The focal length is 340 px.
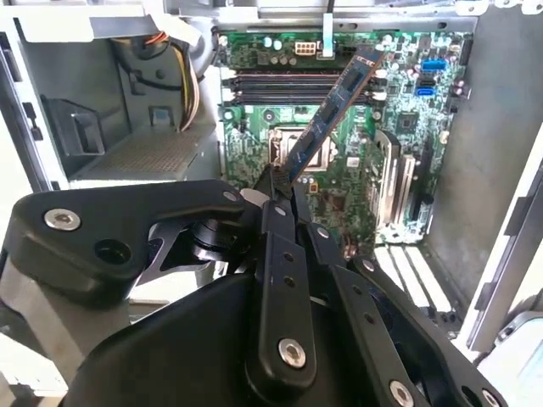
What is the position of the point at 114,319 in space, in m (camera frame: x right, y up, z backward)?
(-0.031, -0.023, -0.066)

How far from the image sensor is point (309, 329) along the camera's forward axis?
70 millimetres

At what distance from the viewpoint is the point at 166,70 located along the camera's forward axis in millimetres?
349

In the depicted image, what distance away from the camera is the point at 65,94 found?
0.24m

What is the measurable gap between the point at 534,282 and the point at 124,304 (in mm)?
331

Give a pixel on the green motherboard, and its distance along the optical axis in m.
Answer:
[339, 203], 0.408 m

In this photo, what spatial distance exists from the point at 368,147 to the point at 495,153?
114 mm

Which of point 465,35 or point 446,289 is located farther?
point 446,289

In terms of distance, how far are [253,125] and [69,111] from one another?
0.18 m

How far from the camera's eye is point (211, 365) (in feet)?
0.20

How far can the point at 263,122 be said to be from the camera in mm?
363

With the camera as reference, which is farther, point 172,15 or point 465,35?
point 465,35

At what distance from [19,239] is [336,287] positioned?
0.07m

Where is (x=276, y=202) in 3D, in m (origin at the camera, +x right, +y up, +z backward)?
(0.002, 0.000, -0.132)

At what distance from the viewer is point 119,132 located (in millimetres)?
344

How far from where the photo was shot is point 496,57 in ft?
0.93

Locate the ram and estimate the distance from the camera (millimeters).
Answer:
(333, 111), 146 millimeters

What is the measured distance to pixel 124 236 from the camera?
2.88 inches
